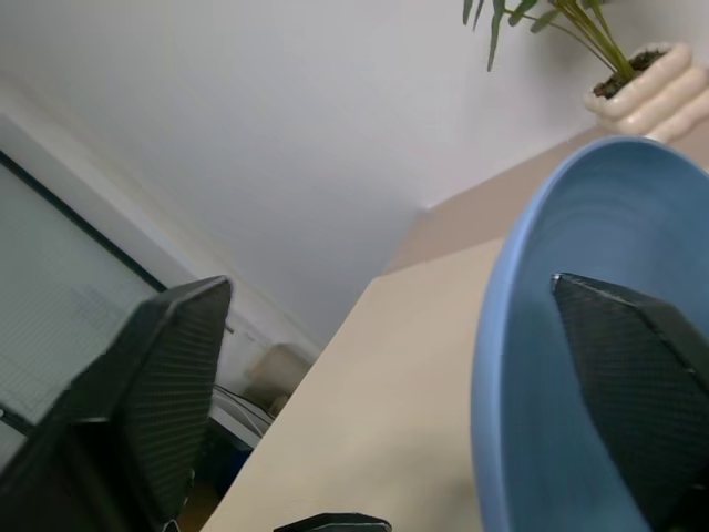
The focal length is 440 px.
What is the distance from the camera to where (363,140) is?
2.814 ft

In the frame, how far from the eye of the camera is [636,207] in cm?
15.6

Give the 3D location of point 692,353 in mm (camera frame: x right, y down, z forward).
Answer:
(51, 13, 64)

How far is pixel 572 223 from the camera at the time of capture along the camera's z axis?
0.142 metres

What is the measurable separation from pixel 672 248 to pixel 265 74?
0.835m

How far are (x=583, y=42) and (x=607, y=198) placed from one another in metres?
0.490

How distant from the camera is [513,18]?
500mm

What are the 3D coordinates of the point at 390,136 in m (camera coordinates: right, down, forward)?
(0.081, -0.242, 0.823)

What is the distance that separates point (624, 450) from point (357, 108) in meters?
0.802

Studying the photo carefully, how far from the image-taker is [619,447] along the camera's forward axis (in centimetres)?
7.9

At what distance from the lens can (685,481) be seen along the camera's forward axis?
0.212 feet

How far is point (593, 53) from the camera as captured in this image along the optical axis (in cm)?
55.0

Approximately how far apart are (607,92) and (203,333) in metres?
0.549

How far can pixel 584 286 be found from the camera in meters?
0.090

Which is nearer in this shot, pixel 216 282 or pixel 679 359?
pixel 679 359

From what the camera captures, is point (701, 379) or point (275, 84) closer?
point (701, 379)

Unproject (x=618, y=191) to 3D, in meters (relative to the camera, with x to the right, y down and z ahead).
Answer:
(0.095, -0.026, 0.152)

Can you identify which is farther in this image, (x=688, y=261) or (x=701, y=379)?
(x=688, y=261)

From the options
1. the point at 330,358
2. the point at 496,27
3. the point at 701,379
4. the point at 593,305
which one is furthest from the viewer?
the point at 330,358

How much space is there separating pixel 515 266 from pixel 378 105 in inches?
29.43

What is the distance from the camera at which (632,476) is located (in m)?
0.076

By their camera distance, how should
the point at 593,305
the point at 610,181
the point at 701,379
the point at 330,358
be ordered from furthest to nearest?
1. the point at 330,358
2. the point at 610,181
3. the point at 593,305
4. the point at 701,379
